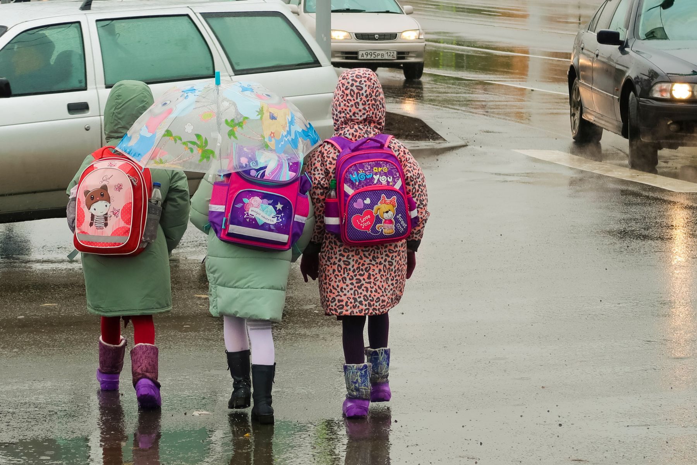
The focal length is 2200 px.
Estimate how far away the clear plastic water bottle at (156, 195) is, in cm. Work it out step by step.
Edge pixels: (159, 182), (155, 204)
True span ≈ 10.3 cm
Apparent span = √((159 - 155)² + (204 - 182)²) = 22 px
Distance from the camera = focal length · true span / apparent span = 2200 · 10.3 / 22 = 1030.0 cm
